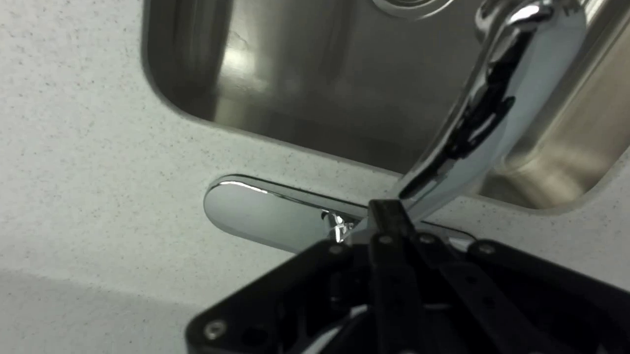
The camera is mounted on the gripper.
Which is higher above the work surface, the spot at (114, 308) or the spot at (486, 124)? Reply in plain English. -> Of the spot at (114, 308) and the spot at (486, 124), the spot at (486, 124) is higher.
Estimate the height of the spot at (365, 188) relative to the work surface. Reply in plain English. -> Measured up from the work surface, the spot at (365, 188) is at 0.0 in.
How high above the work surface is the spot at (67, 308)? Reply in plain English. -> Relative to the work surface, the height of the spot at (67, 308) is 1.4 in.
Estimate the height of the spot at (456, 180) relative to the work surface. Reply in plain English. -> Measured up from the work surface, the spot at (456, 180) is at 4.8 in.
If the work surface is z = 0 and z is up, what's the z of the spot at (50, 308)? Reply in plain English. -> Measured up from the work surface, the spot at (50, 308) is at 1.5 in.
